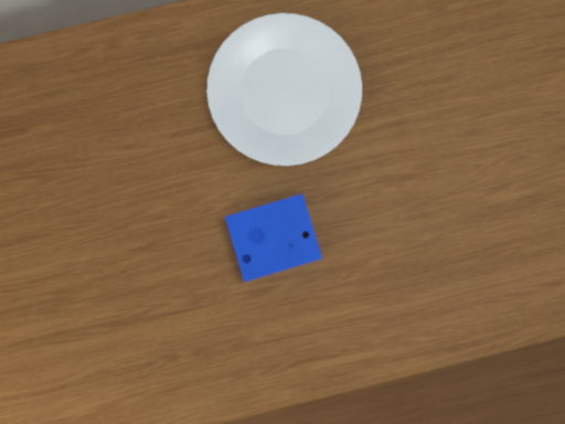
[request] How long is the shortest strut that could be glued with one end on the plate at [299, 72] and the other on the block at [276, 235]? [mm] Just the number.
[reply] 51
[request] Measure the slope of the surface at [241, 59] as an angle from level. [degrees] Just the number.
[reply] 17
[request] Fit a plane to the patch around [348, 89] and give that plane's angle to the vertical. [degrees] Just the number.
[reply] 74
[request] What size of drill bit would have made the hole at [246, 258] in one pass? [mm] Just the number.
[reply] 15
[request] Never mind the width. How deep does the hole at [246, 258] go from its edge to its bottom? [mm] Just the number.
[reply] 17
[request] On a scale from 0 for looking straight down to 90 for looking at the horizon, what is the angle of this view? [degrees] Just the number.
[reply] 4
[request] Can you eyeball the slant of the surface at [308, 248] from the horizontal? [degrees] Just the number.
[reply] 0
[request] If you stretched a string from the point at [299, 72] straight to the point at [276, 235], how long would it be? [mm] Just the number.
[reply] 287
